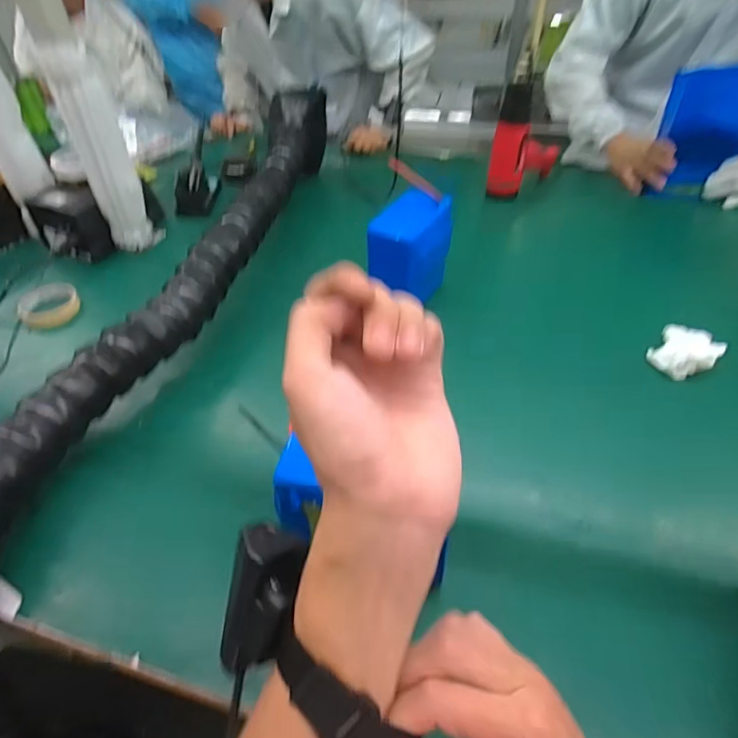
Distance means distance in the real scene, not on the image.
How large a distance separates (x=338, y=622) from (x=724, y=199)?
3.898ft

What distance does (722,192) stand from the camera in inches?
39.14

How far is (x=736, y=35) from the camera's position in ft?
3.227

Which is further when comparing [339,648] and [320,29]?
[320,29]

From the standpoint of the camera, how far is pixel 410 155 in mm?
1230

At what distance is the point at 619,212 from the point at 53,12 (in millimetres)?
1127

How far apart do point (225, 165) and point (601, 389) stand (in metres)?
0.964

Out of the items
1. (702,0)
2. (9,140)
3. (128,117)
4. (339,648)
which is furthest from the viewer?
(128,117)

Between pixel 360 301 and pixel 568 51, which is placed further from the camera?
pixel 568 51

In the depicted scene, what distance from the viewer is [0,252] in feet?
2.982

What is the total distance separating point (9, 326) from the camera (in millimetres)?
737

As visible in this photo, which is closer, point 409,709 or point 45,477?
point 409,709

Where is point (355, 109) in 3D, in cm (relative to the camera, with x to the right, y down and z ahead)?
(-3.7, -72.1, 133.0)

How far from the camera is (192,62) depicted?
176.8cm

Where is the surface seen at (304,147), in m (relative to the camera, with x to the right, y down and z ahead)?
(-0.141, -0.485, 1.050)

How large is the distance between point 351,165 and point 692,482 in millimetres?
1005

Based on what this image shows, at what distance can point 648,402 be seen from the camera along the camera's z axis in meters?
0.634

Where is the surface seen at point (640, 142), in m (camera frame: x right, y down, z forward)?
(0.578, -0.483, 1.022)

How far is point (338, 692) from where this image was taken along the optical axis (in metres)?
0.211

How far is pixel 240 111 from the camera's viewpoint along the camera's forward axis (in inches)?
54.00

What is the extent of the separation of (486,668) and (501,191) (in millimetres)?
998

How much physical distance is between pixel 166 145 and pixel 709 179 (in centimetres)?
126.1

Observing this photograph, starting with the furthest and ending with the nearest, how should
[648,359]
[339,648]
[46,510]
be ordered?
[648,359] → [46,510] → [339,648]
